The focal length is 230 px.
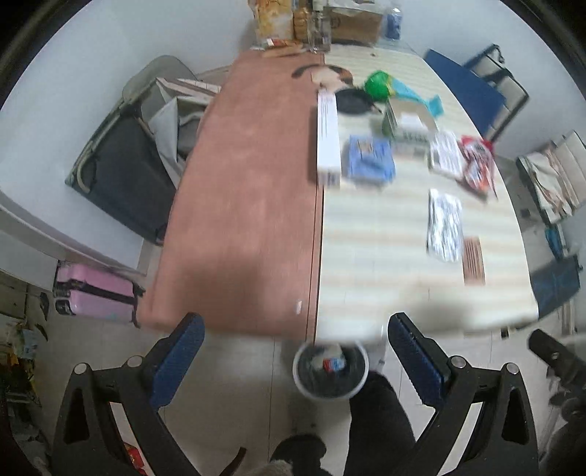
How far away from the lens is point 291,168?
13.90 inches

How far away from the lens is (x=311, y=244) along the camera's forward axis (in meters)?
0.306

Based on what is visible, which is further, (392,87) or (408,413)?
(408,413)

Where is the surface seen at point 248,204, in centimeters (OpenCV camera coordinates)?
(-7.1, -7.0, 33.7)

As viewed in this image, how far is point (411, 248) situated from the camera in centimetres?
29.1

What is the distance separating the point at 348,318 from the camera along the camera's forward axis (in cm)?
26.9

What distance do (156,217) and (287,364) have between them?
0.967m

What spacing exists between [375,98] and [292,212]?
343 millimetres

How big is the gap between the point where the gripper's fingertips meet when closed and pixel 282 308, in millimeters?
156

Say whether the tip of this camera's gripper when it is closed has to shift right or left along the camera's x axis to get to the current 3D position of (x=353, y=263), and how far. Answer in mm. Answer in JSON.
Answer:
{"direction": "right", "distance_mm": 79}

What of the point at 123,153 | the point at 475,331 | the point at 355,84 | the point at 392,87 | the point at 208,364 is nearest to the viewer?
the point at 475,331

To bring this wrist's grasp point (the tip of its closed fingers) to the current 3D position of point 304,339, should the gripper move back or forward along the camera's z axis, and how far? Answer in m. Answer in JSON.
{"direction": "forward", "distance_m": 0.135}

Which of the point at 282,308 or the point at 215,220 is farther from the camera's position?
the point at 215,220

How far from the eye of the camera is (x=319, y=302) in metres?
0.279

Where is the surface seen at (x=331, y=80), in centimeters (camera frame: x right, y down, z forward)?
(9.5, -43.1, 44.8)

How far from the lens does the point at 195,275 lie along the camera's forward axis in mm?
305

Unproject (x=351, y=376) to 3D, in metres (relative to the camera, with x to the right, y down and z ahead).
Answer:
(0.204, 0.456, 0.689)

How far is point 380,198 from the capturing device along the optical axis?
1.052 ft

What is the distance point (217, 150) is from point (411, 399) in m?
1.184

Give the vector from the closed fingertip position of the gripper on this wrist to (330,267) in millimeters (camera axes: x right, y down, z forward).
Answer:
(48, -11, 163)

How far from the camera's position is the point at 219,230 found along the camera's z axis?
32.6 cm

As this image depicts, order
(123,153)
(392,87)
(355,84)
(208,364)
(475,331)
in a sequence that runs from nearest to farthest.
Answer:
(475,331)
(392,87)
(355,84)
(123,153)
(208,364)

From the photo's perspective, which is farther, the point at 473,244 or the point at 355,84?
the point at 355,84

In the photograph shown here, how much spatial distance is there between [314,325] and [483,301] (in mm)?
271

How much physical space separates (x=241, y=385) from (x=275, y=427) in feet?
0.845

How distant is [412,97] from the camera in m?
0.361

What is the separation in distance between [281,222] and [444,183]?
0.297m
